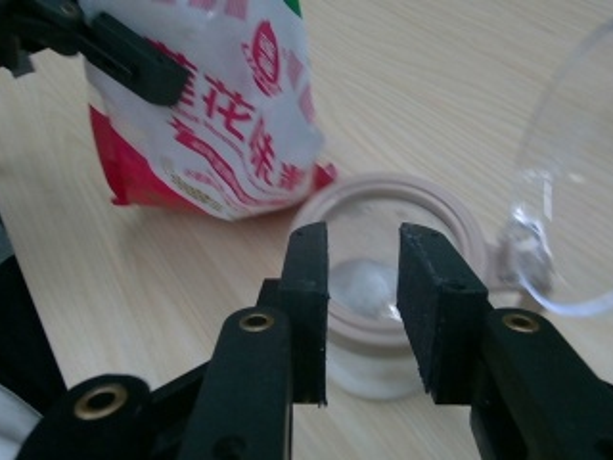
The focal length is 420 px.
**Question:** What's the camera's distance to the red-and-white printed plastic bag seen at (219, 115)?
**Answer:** approx. 8.1 inches

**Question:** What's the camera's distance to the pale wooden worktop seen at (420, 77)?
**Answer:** approx. 14.3 inches

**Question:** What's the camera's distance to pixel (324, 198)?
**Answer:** approx. 7.1 inches

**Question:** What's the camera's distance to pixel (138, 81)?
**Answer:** approx. 7.6 inches

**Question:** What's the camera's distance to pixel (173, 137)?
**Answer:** approx. 8.7 inches

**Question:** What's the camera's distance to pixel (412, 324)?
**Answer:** approx. 3.6 inches

